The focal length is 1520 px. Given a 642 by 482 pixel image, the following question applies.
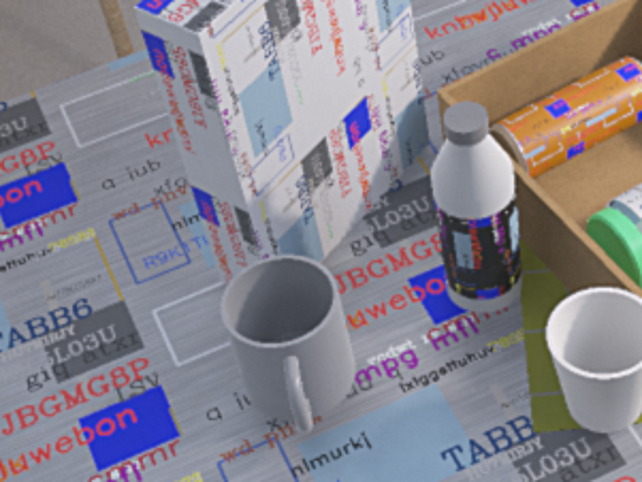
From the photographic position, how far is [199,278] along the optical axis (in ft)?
3.905

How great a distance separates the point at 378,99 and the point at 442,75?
162 millimetres

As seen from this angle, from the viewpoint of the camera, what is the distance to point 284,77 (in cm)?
104.5

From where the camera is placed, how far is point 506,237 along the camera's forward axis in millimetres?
1072

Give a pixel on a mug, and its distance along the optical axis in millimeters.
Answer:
[282,314], 1119 millimeters

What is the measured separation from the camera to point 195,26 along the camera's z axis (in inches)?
37.75

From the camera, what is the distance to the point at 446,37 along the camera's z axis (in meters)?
1.333

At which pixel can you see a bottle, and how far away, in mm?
[476,214], 1043 mm

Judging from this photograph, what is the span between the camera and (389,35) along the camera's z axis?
113.1cm

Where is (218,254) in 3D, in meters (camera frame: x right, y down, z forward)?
(-0.076, 0.010, 1.154)

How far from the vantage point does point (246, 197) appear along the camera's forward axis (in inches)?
41.92

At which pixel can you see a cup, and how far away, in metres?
(604, 346), 1.051 metres

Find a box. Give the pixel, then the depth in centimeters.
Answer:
[293, 62], 104.6 centimeters

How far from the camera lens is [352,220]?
119.6 centimetres

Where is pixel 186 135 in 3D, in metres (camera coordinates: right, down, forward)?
(-0.091, -0.073, 1.055)
